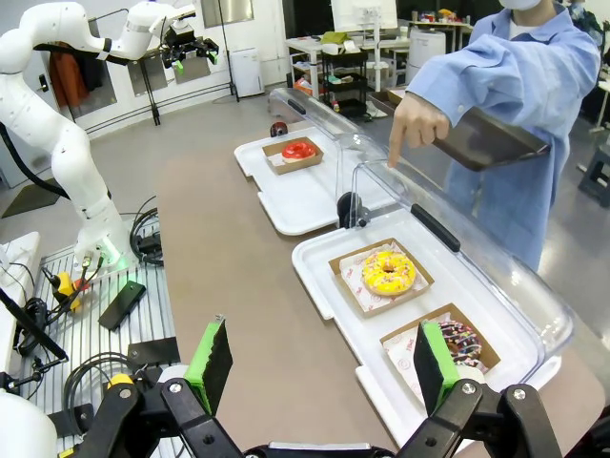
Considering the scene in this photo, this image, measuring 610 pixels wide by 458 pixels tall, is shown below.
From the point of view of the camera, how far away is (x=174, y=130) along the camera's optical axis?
357.9 centimetres

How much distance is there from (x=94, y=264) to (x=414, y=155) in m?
2.54

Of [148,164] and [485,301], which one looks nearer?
[485,301]

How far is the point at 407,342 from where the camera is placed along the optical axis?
0.50 metres

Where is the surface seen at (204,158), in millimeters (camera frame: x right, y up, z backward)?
(-312, 238, -1020)

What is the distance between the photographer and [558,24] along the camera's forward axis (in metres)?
0.40

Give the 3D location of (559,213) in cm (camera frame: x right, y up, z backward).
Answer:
(179.3, 15.9, -196.6)

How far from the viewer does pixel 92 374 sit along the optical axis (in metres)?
0.64

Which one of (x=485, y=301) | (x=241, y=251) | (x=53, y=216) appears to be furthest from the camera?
(x=53, y=216)

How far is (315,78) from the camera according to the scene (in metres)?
3.28

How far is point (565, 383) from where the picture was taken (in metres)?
0.41

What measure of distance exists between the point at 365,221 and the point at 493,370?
1.177ft

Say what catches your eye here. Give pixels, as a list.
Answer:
- raised clear lid (477, 243)

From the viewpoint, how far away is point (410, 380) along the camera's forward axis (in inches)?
17.77

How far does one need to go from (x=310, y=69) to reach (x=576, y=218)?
277.3 cm

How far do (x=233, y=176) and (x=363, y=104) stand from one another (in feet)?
9.72

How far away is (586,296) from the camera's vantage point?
4.767ft

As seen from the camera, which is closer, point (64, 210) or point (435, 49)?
point (64, 210)
